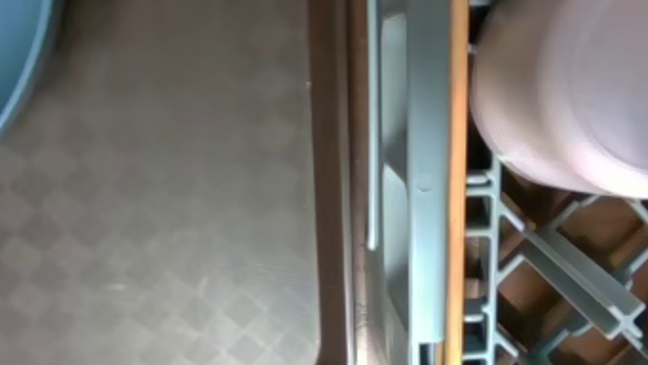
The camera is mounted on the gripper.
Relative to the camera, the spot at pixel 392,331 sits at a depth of 7.2 inches.
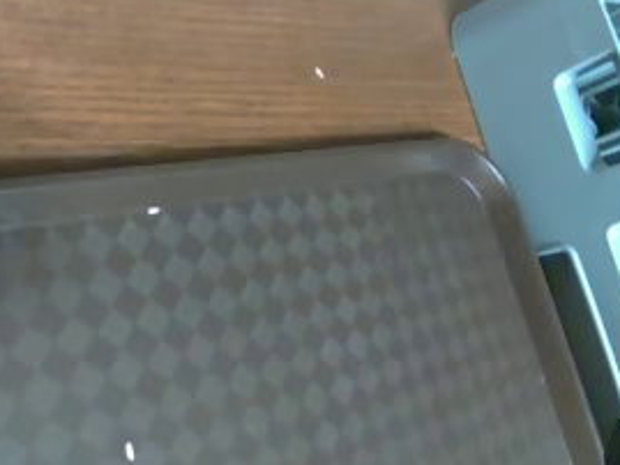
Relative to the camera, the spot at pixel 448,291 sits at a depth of 17.0 inches.
